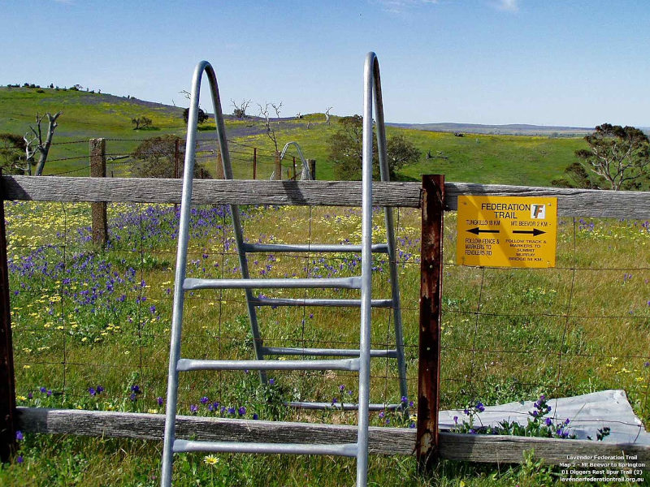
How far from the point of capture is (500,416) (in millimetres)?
3896

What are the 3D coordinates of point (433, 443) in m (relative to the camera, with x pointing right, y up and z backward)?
(0.60, -1.11, -3.20)

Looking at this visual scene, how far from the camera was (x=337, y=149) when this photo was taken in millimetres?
55406

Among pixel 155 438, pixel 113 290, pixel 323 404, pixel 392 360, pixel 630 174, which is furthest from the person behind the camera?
pixel 630 174

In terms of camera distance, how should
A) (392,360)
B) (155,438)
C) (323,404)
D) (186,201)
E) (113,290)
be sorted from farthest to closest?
(113,290) > (392,360) > (323,404) > (155,438) > (186,201)

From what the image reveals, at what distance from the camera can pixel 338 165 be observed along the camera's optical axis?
54.8 meters

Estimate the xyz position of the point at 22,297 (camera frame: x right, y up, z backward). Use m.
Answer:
(-3.28, -0.58, -6.25)

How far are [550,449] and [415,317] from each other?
256 centimetres

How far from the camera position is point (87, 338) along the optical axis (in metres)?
5.08

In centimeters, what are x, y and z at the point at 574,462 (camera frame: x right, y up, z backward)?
(138, -121, -320)

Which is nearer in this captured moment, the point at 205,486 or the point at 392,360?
the point at 205,486

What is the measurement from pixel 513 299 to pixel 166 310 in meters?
3.65

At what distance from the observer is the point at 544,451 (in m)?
3.22

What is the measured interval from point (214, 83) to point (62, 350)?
291 cm

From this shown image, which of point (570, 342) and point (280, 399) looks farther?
point (570, 342)

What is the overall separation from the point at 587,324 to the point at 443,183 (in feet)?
10.5

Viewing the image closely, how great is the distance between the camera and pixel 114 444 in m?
3.46

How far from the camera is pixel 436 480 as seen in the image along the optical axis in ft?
10.3

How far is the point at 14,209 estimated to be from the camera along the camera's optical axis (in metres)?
14.8

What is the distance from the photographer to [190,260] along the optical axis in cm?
744

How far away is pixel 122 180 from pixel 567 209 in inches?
102

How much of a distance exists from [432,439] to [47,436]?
2.32 m

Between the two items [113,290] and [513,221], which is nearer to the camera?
[513,221]
